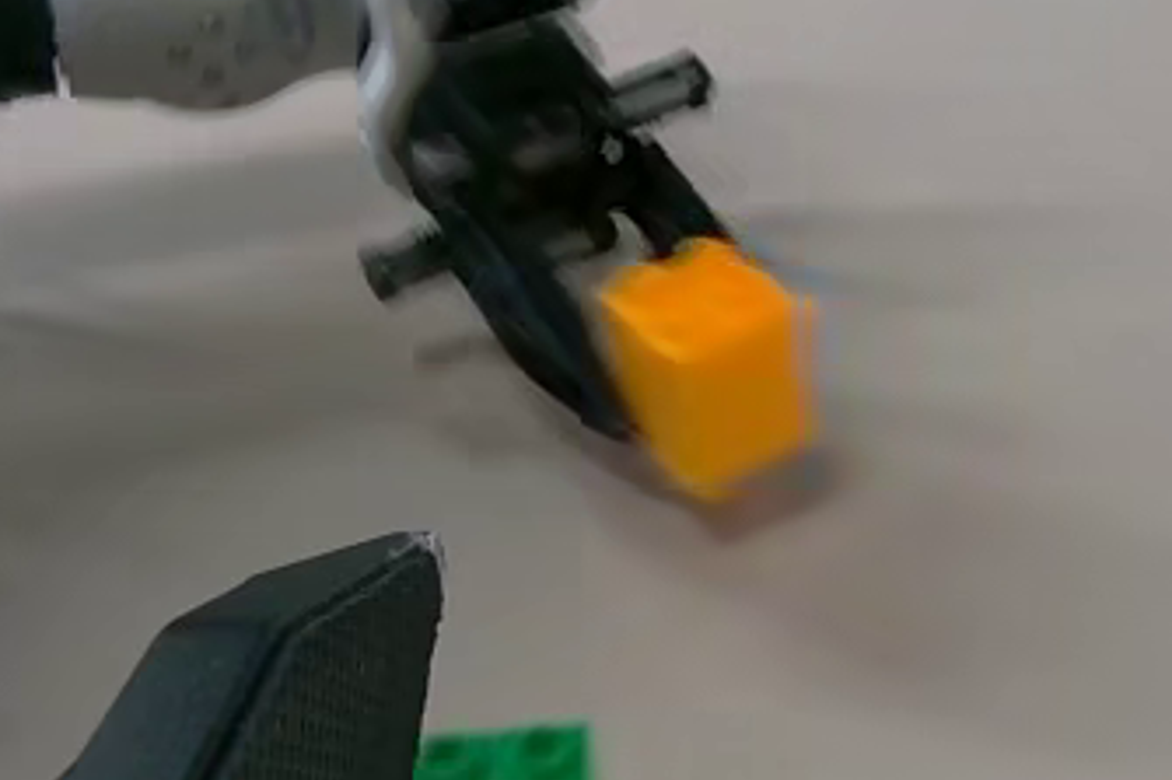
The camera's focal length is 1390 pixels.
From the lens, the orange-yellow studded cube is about 29.6 cm away.
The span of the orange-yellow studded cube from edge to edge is 4.5 cm.
